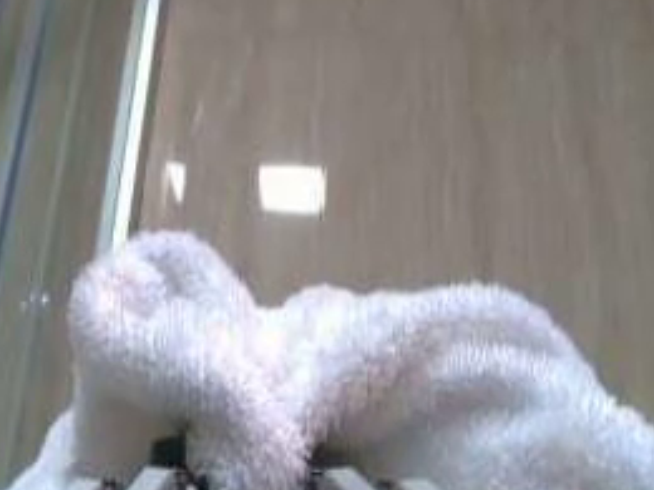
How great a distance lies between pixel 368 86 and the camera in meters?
1.369

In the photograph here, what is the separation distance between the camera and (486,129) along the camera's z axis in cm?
135.3

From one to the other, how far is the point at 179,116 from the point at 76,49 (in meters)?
0.257

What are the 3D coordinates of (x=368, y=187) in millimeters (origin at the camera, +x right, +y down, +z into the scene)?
(57, -70, 1312)

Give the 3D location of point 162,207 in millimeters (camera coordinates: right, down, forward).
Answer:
(-269, -46, 1284)

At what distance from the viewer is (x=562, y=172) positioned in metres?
1.334

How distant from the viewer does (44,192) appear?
98.6 centimetres

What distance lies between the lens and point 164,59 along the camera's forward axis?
1374 millimetres

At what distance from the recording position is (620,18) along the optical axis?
1.431 metres

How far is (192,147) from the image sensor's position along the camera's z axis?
1.319 metres

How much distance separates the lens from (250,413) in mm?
202

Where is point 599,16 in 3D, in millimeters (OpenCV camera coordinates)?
(441, -288, 1432)

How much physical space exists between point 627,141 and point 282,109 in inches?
21.10

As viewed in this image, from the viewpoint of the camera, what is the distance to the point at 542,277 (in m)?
1.269
